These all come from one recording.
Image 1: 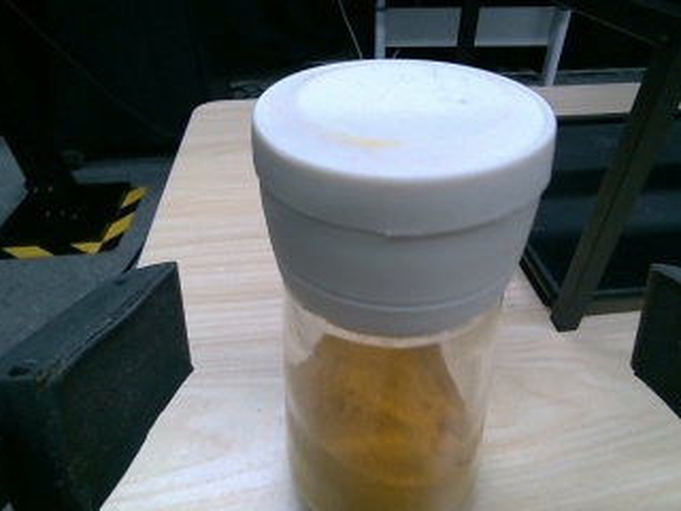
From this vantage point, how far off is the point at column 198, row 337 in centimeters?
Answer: 23.1 cm
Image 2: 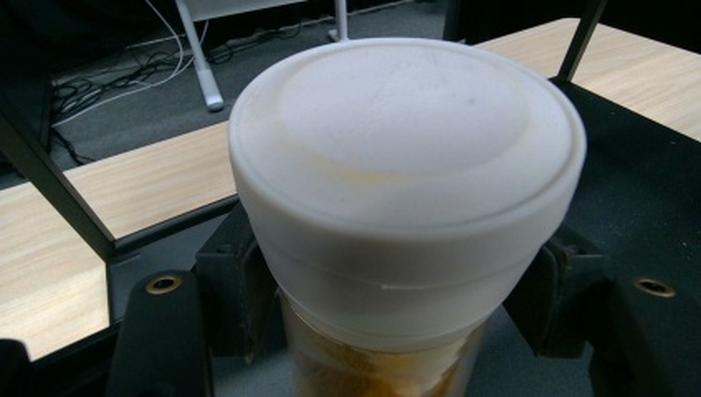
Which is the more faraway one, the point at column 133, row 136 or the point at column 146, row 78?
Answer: The point at column 146, row 78
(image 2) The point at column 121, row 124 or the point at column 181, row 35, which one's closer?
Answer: The point at column 121, row 124
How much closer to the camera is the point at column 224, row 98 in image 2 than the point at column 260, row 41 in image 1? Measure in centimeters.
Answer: 42.7 cm
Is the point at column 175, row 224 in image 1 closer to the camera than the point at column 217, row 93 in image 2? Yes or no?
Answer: Yes
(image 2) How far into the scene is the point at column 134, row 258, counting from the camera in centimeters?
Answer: 22.8 cm
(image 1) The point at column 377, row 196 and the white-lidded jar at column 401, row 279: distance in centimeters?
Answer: 1.8 cm
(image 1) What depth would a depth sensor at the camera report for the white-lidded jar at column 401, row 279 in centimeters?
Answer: 8.7 cm
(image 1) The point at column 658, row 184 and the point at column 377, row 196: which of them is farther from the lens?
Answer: The point at column 658, row 184
